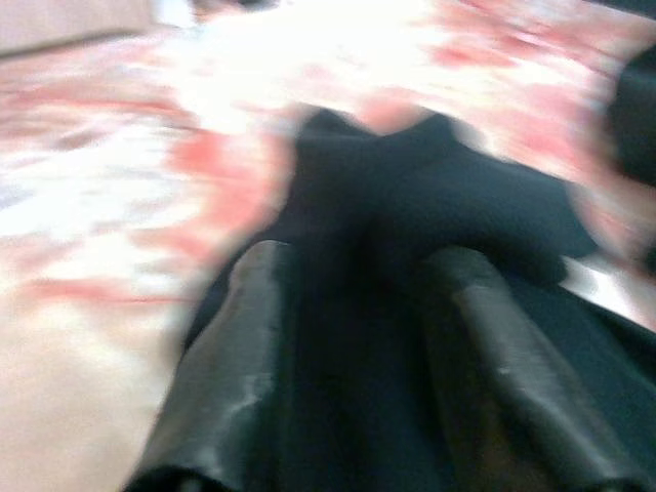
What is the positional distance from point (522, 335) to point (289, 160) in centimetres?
10.4

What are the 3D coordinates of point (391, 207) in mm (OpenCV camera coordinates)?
(15, -10, 101)

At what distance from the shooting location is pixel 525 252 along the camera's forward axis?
0.315ft

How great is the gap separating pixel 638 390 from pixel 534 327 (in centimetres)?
7.8

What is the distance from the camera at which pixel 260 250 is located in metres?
0.089

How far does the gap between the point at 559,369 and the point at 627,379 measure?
77 millimetres

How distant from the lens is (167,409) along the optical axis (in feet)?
0.206

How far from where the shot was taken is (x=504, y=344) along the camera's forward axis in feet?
0.203

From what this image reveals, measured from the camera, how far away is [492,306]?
6.8cm

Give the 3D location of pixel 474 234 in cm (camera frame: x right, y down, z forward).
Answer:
(3.3, -0.3, 9.4)

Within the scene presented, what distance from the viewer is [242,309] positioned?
0.067m

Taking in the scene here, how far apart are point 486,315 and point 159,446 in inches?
2.15

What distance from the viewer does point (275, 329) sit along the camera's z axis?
6.5cm

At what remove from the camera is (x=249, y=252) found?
89 millimetres

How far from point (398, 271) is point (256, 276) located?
36 mm

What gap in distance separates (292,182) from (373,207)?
4.2cm

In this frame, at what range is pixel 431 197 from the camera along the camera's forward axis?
3.88 inches

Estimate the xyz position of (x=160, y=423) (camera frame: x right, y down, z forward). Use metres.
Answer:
(-0.026, 0.027, 0.063)
